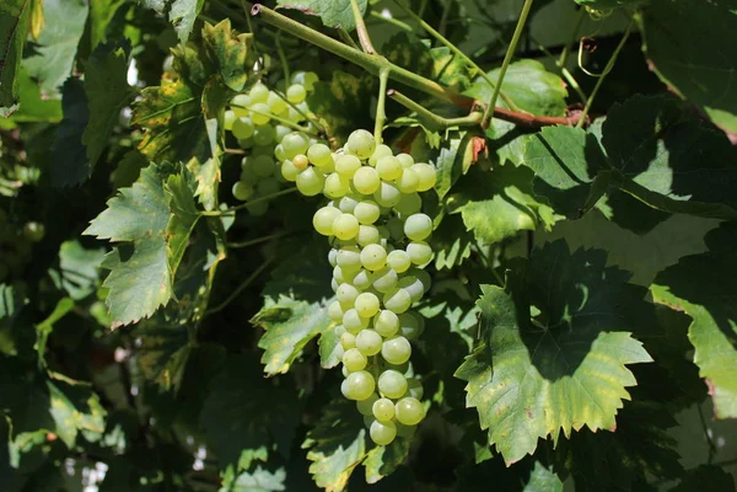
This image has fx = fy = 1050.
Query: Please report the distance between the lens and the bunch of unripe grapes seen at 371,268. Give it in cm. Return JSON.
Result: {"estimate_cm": 55.2}
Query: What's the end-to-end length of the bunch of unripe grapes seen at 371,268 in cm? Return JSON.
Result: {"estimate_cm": 16.4}
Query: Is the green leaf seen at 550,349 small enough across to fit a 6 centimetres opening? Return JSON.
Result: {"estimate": false}
